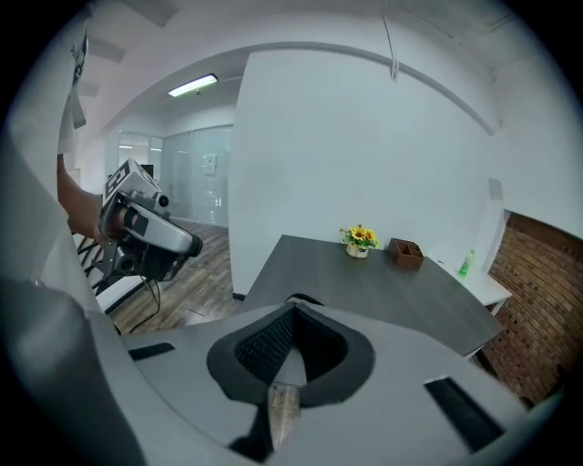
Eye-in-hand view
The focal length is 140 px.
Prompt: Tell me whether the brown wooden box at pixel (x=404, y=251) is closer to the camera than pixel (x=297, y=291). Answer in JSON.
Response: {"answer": false}

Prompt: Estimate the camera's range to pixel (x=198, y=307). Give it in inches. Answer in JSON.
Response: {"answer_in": 39.8}

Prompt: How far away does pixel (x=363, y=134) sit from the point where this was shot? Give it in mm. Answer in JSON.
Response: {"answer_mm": 652}

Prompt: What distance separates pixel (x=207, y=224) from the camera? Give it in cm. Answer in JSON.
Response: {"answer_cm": 293.3}

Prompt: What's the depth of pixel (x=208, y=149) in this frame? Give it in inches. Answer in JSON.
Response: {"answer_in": 94.4}

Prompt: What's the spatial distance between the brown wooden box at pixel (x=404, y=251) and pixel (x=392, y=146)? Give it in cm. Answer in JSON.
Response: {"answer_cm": 66.2}

